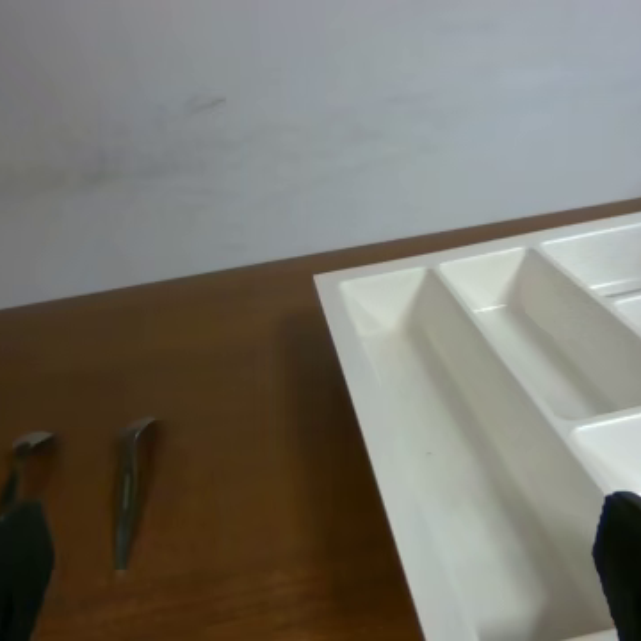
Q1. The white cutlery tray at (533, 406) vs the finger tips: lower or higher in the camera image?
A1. higher

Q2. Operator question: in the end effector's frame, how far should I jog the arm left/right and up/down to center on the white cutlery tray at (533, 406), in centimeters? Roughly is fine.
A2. right: 11 and down: 10

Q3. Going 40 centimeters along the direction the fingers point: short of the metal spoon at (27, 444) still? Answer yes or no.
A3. no

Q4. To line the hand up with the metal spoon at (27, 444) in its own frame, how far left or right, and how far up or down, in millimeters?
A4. left: 207 and down: 177

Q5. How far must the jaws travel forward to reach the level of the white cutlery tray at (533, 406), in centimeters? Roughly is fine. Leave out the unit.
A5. 18

